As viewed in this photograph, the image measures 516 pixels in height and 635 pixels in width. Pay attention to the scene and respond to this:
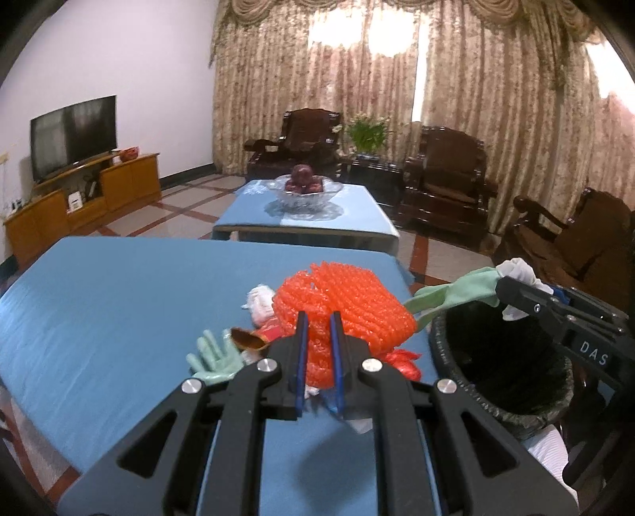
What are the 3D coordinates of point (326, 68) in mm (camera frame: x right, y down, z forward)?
(93, -2328, 2291)

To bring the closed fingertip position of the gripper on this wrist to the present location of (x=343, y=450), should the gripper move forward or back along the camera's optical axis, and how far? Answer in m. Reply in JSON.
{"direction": "forward", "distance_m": 0.085}

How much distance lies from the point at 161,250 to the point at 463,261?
6.203 ft

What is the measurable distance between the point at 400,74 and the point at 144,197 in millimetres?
3280

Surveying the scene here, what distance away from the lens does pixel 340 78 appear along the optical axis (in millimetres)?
2293

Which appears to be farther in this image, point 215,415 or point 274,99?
point 274,99

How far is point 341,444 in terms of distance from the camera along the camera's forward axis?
8.71 inches

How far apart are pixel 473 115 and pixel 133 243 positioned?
9.904 ft

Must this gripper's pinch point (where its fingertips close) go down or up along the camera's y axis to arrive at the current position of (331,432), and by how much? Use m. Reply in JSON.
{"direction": "down", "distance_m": 0.167}

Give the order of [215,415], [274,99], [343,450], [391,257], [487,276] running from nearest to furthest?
[215,415] → [487,276] → [343,450] → [391,257] → [274,99]

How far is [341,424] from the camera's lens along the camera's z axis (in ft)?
0.805

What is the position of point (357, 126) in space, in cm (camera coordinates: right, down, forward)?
(35.8, -125.2, 200.7)

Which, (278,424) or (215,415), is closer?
(215,415)

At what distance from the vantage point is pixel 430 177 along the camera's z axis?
2216 mm

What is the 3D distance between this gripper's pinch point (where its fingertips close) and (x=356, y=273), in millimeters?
51

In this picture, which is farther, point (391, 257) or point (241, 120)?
point (241, 120)

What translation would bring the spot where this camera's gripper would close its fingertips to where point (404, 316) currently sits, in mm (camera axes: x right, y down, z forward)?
(53, 0, 11)

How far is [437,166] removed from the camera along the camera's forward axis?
217.7 cm

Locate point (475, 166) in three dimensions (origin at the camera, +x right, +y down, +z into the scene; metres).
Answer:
(1.623, -0.972, 2.013)

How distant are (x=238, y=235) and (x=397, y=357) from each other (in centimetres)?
59.9

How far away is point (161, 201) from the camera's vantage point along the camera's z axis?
241.8cm

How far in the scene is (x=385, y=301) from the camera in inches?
5.84

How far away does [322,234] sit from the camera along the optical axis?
2.360ft

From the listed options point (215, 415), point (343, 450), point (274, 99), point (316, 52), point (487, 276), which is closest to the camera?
point (215, 415)

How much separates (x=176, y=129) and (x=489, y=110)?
159.01 inches

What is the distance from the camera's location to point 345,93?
2367 millimetres

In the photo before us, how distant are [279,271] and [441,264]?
1.444 meters
